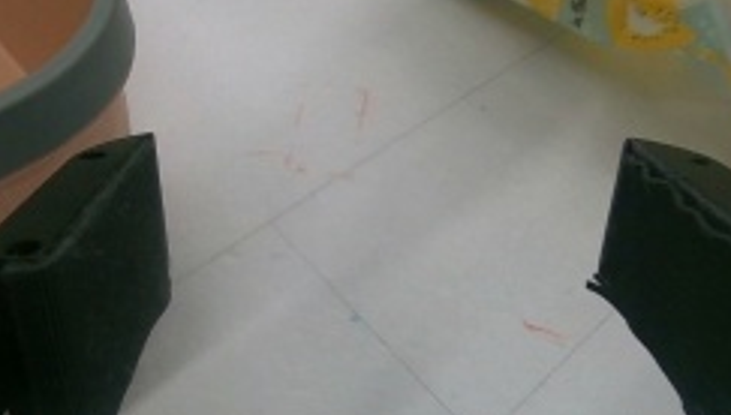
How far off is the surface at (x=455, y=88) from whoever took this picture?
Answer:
Maybe 25.8 cm.
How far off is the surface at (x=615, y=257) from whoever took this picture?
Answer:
Maybe 10.7 cm.
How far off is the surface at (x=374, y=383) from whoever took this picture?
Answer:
Maybe 18.3 cm.
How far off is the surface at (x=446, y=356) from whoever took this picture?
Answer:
Maybe 19.1 cm.
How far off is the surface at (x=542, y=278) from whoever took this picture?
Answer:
Maybe 21.2 cm.
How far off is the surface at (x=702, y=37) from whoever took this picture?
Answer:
Maybe 23.4 cm.
